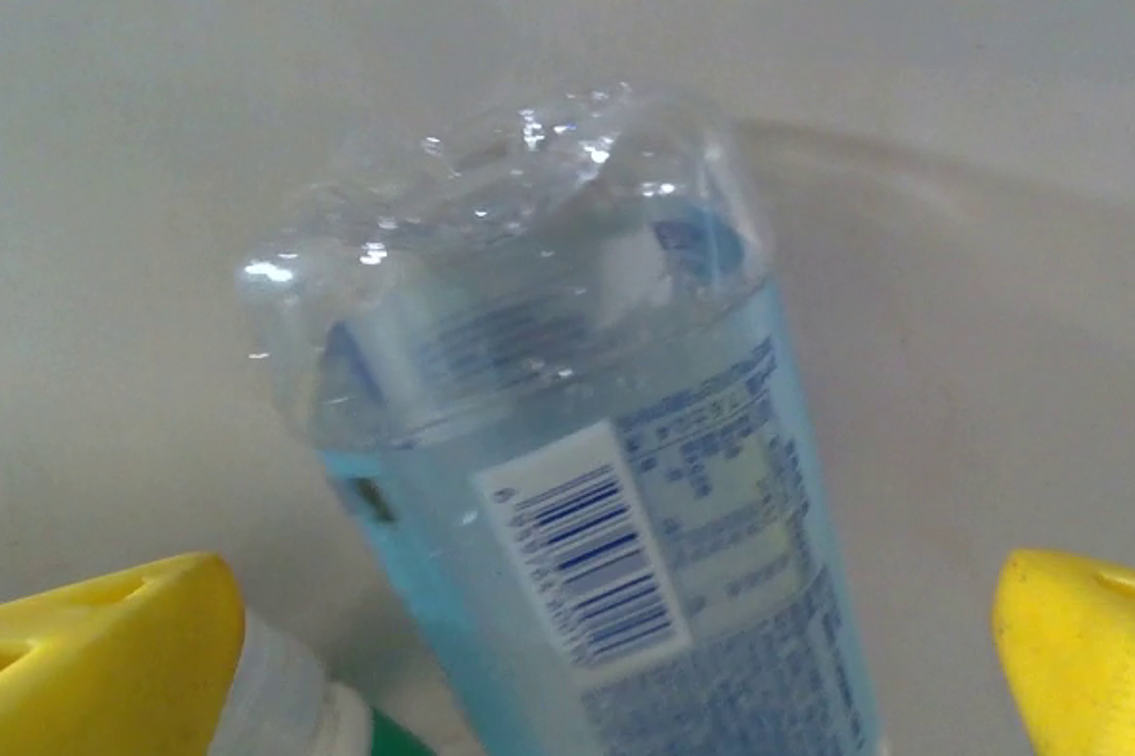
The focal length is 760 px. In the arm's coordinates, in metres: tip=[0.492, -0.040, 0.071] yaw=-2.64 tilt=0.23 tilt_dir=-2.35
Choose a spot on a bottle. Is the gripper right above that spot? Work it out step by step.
Bottle: pixel (521, 330)
Spot straight below the gripper: (614, 591)
Offset right in the picture ~ -0.009 m
Offset up in the picture ~ 0.037 m
Picture right, in the arm's axes = (cos(yaw), sin(yaw)) = (cos(-2.64), sin(-2.64)) = (-0.877, -0.481)
Picture up, in the arm's axes = (-sin(yaw), cos(yaw)) = (0.481, -0.877)
Move = offset right * picture right + offset up * picture up = -0.009 * (-0.877, -0.481) + 0.037 * (0.481, -0.877) = (0.026, -0.028) m
Target = tip + move = (0.492, -0.040) + (0.026, -0.028) = (0.518, -0.068) m
Length of the move = sqrt(0.026**2 + (-0.028)**2) = 0.038 m
Lined up (within 0.02 m)? 0.038 >= 0.02, so no
